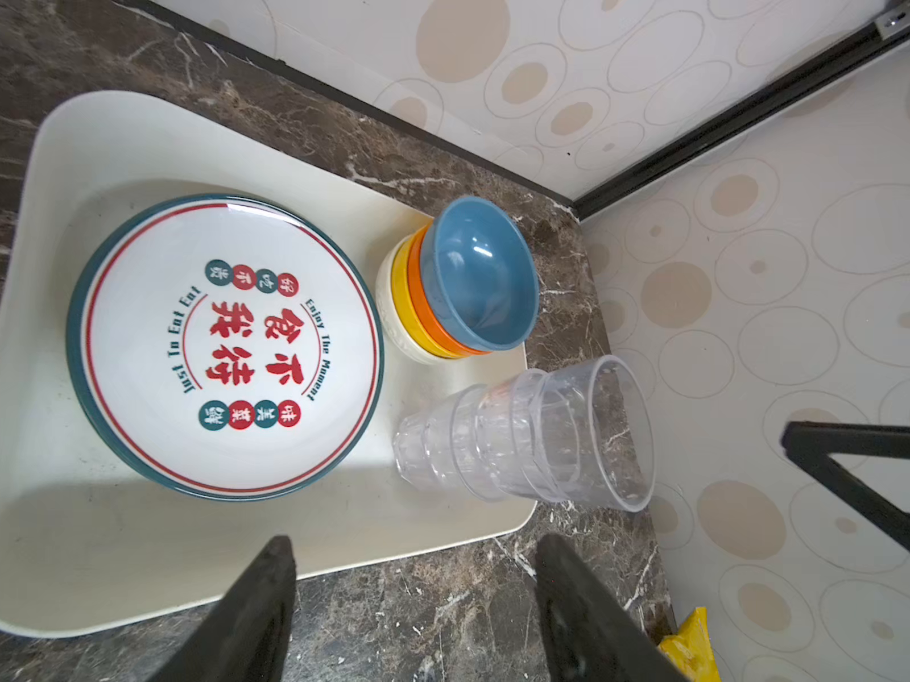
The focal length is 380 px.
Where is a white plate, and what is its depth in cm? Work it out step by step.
Position in the image: (201, 351)
Edges: (225, 195), (225, 499)
Size in pixels = 499 - 195 = 304 px
Real size ~ 19.2 cm
Depth = focal length * real size / size in pixels = 380 * 19.2 / 304 = 24.0 cm
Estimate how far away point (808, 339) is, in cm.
52.1
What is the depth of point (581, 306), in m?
0.634
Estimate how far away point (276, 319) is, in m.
0.293
